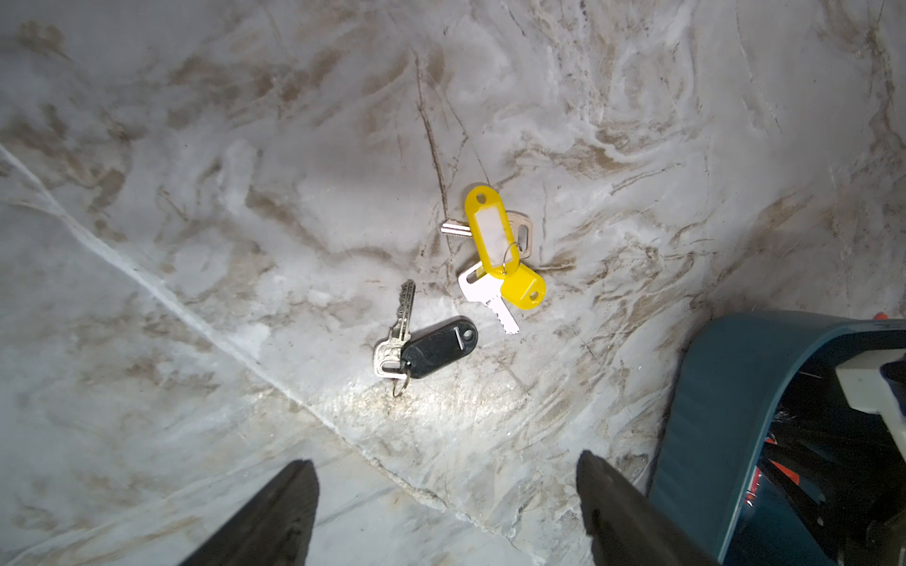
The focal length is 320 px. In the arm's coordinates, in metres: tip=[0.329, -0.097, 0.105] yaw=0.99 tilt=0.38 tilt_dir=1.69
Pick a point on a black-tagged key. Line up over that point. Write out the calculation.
Black-tagged key: at (445, 345)
Spot straight below the gripper: (401, 353)
Error right in the image ≈ 0.026 m
Error up in the image ≈ 0.003 m
Image right, in the arm's axes = (cos(yaw), sin(yaw)) = (cos(0.99), sin(0.99)) = (0.549, 0.836)
Image up, in the arm's axes = (-sin(yaw), cos(yaw)) = (-0.836, 0.549)
Move = error right × image right + error up × image up = 0.026 × (0.549, 0.836) + 0.003 × (-0.836, 0.549) = (0.012, 0.023) m
New position = tip + move = (0.329, -0.097) + (0.012, 0.023) = (0.341, -0.074) m
Length of the move = √(0.012² + 0.023²) = 0.026 m
Lined up before moving (within 0.02 m)? 0.026 ≥ 0.02, so no
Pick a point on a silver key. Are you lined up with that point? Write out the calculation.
Silver key: at (482, 291)
Spot straight below the gripper: (401, 353)
Error right in the image ≈ 0.048 m
Error up in the image ≈ 0.030 m
Image right, in the arm's axes = (cos(yaw), sin(yaw)) = (cos(0.99), sin(0.99)) = (0.549, 0.836)
Image up, in the arm's axes = (-sin(yaw), cos(yaw)) = (-0.836, 0.549)
Move = error right × image right + error up × image up = 0.048 × (0.549, 0.836) + 0.030 × (-0.836, 0.549) = (0.001, 0.057) m
New position = tip + move = (0.329, -0.097) + (0.001, 0.057) = (0.330, -0.040) m
Length of the move = √(0.001² + 0.057²) = 0.057 m
Lined up (within 0.02 m)? 0.057 ≥ 0.02, so no
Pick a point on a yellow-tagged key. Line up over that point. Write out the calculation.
Yellow-tagged key: at (489, 222)
Spot straight below the gripper: (401, 353)
Error right in the image ≈ 0.049 m
Error up in the image ≈ 0.067 m
Image right, in the arm's axes = (cos(yaw), sin(yaw)) = (cos(0.99), sin(0.99)) = (0.549, 0.836)
Image up, in the arm's axes = (-sin(yaw), cos(yaw)) = (-0.836, 0.549)
Move = error right × image right + error up × image up = 0.049 × (0.549, 0.836) + 0.067 × (-0.836, 0.549) = (-0.029, 0.078) m
New position = tip + move = (0.329, -0.097) + (-0.029, 0.078) = (0.300, -0.019) m
Length of the move = √((-0.029)² + 0.078²) = 0.083 m
Lined up before moving (within 0.02 m)? 0.083 ≥ 0.02, so no
